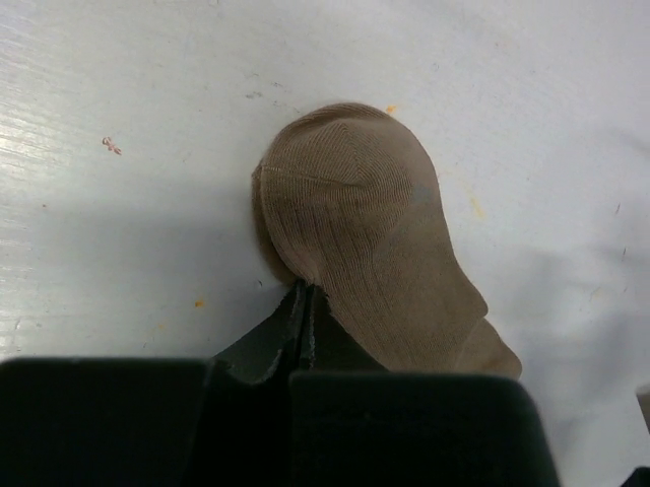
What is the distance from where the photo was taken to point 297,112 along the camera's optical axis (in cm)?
14.4

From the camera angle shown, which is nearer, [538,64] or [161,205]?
[161,205]

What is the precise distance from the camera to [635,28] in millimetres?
259

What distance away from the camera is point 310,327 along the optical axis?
0.10 metres

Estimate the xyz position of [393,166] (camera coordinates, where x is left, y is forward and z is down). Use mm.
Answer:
(-28, 161, -32)

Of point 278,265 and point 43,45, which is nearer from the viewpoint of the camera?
point 43,45

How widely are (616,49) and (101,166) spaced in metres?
0.30

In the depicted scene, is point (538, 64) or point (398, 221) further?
point (538, 64)

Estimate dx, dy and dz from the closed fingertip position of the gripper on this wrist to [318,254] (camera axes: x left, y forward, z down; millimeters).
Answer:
(-4, 2, -15)

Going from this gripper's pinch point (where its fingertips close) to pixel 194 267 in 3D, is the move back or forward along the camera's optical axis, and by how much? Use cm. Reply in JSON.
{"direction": "back", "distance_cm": 1.8}

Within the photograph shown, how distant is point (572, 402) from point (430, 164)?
0.21 m

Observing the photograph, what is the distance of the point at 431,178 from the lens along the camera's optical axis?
6.94 inches

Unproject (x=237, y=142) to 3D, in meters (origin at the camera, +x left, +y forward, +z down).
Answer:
(0.029, 0.134, -0.035)

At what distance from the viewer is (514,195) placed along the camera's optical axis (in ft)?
0.70

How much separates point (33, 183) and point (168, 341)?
60 mm

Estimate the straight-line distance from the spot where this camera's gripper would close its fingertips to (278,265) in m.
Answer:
0.01

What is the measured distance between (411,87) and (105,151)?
12.2 cm

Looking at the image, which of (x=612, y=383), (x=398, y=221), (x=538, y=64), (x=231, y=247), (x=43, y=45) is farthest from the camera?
(x=612, y=383)

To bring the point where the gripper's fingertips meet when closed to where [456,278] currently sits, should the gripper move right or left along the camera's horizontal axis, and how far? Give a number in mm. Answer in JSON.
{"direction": "right", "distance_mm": 71}

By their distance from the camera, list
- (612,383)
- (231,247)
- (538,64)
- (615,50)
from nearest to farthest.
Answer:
1. (231,247)
2. (538,64)
3. (615,50)
4. (612,383)

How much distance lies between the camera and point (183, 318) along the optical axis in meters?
0.13

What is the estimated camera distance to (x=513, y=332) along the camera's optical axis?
0.745 feet

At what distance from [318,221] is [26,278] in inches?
3.61

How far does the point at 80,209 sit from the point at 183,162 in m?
0.03

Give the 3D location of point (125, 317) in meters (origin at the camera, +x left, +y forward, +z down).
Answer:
(0.061, 0.122, 0.022)

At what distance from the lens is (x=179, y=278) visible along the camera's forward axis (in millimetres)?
129

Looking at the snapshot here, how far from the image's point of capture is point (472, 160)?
0.19 meters
